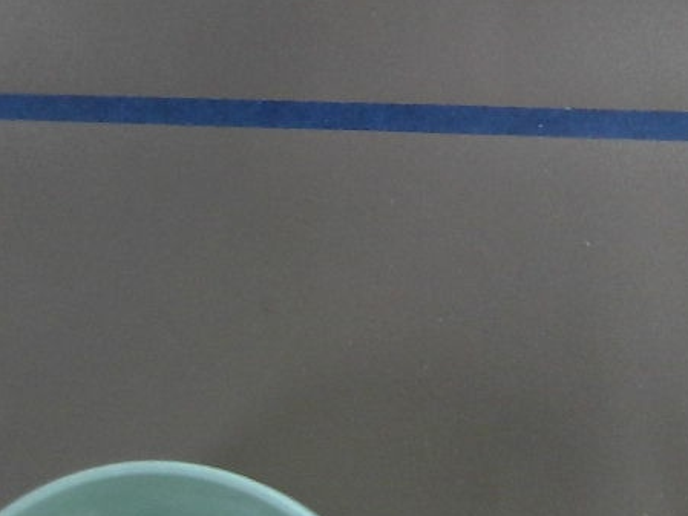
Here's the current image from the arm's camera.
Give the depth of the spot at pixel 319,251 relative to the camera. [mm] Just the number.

233

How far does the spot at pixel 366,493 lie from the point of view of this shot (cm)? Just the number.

21.7

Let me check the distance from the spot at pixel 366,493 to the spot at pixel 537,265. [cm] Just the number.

8.9

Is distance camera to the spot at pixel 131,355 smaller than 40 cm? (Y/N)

Y

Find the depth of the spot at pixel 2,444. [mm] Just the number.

237

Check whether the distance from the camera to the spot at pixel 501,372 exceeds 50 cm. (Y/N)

N

